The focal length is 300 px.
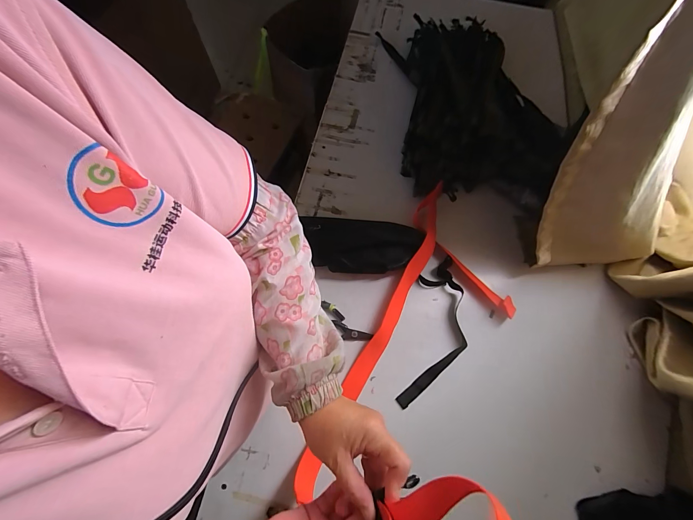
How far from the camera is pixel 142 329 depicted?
0.615 feet

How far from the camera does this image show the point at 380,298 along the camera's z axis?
24.57 inches

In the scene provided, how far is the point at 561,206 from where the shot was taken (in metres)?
0.514

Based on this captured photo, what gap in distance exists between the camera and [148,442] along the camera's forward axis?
0.199 meters

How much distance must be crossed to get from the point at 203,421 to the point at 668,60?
0.637 meters

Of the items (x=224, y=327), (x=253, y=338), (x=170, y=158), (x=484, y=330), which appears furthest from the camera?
(x=484, y=330)

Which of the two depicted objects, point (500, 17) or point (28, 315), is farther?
point (500, 17)

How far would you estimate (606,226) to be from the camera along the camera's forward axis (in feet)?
1.731

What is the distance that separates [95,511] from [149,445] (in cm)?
3.7

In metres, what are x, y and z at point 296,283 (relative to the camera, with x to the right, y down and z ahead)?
(-0.054, 0.025, 0.323)

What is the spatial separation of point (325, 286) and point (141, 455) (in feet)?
1.469

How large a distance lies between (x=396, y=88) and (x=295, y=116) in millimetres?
362

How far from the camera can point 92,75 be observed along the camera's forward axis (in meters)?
0.157

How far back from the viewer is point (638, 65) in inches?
12.85

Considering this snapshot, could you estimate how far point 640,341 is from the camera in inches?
23.10

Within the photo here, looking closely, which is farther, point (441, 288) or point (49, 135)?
point (441, 288)

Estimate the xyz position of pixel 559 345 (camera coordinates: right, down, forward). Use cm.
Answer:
(43.7, 17.4, 60.8)

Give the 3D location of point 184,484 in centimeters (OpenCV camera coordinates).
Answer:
(-11.9, 16.5, 21.8)

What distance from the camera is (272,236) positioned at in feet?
0.997

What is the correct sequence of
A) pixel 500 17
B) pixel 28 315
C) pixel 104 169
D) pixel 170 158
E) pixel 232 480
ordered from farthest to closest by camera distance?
pixel 500 17 → pixel 232 480 → pixel 170 158 → pixel 104 169 → pixel 28 315

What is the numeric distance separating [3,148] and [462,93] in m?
0.785

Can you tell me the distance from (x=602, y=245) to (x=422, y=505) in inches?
23.21
